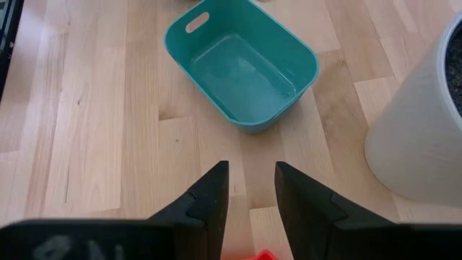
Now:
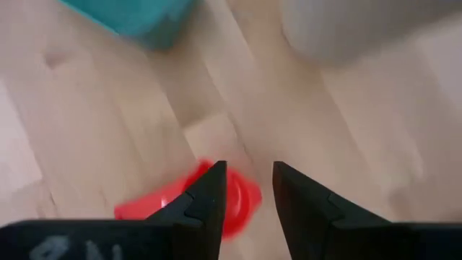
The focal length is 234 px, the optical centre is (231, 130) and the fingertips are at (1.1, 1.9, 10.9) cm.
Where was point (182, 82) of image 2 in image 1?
[261, 166]
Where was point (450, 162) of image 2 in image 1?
out of view
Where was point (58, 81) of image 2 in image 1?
[161, 133]
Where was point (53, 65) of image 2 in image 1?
[161, 118]
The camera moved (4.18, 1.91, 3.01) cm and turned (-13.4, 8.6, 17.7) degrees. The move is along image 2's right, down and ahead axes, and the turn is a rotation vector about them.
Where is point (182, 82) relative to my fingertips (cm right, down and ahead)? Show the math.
Match in image 1: (261, 166)
Lens distortion: small
With the camera's turn undone = (261, 166) rotated by (13.4, -8.6, -17.7) degrees = (227, 106)
Shift in x = 227 - 182 = 45 px
Pixels from centre = 227 - 231 = -4 px
Depth = (focal length × move right - pixels from centre × move ahead) / shift = (234 × 4.18 - (-4) × 3.01) / 45 = (978.12 - (-12.04)) / 45 = 990.16 / 45 = 22.0 cm
Right of the camera = (x - centre x) × depth / focal length = (182 - 231) × 22.0 / 234 = -4.6 cm
Down from the camera = (y - centre y) × depth / focal length = (82 - 130) × 22.0 / 234 = -4.5 cm
Offset = (right, down, depth) - fingertips = (-4.6, -4.5, 22.0) - (1.1, 1.9, 10.9) = (-5.7, -6.4, 11.1) cm
Between the fingers? no
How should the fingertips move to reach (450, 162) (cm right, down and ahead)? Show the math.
Match in image 1: out of view, so can't triangulate
Depth by eye ≈ 20.2 cm
Right of the camera ≈ 19.1 cm
Down from the camera ≈ 2.9 cm
Offset = (right, down, depth) - fingertips = (19.1, 2.9, 20.2) - (1.1, 1.9, 10.9) = (18.0, 1.0, 9.3) cm
Between the fingers? no
